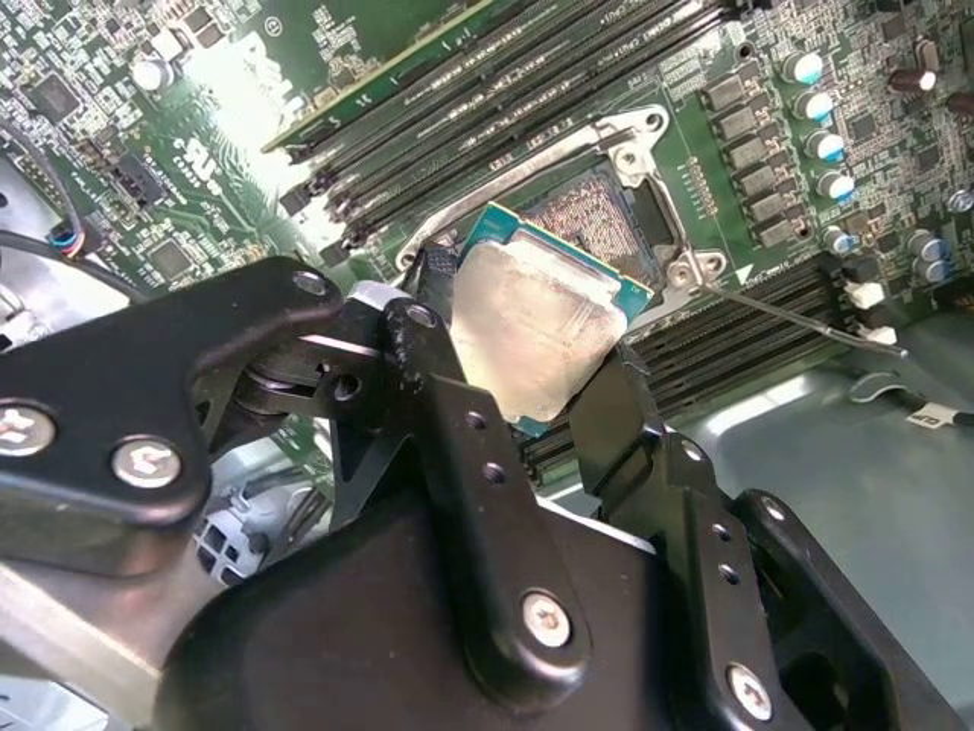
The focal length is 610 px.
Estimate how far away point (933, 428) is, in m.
0.198
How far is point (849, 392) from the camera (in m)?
0.225
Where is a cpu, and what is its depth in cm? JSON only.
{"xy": [536, 319], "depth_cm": 14.1}
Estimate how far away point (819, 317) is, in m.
0.224
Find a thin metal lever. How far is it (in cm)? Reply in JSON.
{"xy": [807, 323], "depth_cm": 22.4}
